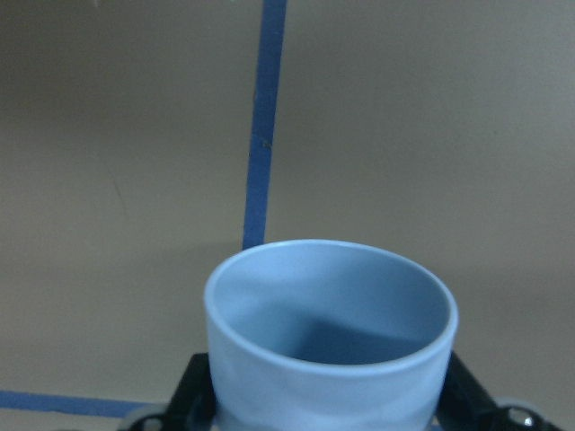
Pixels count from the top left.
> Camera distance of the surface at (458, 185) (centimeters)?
19.9cm
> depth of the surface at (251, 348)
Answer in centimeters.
11.4cm
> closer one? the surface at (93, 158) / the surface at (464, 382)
the surface at (464, 382)
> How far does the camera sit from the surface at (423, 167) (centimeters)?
19.7cm
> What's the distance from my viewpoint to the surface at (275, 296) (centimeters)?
16.9cm
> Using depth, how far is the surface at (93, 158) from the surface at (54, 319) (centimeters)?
8.2cm
